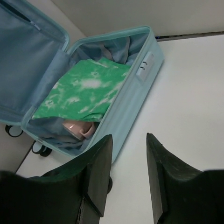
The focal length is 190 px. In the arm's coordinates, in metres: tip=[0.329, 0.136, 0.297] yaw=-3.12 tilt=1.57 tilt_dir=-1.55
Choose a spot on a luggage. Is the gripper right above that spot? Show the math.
Luggage: at (135, 93)
Spot straight below the gripper: (209, 207)
Error right in the image ≈ -0.103 m
Error up in the image ≈ 0.273 m
Image right, in the arm's axes = (cos(yaw), sin(yaw)) = (cos(-3.12), sin(-3.12)) = (-1.000, -0.022)
Image up, in the arm's axes = (-sin(yaw), cos(yaw)) = (0.022, -1.000)
Move = error right * image right + error up * image up = -0.103 * (-1.000, -0.022) + 0.273 * (0.022, -1.000) = (0.109, -0.271) m
Goal = tip + move = (0.329, 0.136) + (0.109, -0.271) = (0.438, -0.135) m
Length of the move = sqrt(0.109^2 + (-0.271)^2) = 0.292 m
Lined up (within 0.02 m)? 0.292 >= 0.02, so no
